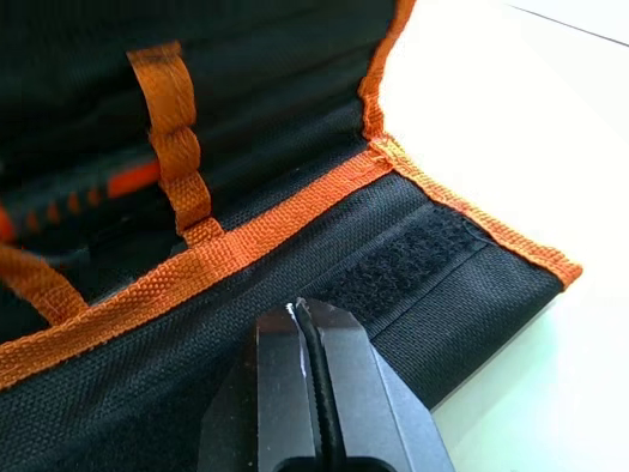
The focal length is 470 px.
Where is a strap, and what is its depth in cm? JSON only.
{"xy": [162, 74], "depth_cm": 8.8}
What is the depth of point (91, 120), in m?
0.090
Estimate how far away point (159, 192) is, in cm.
10.6
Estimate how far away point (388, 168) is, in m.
0.135
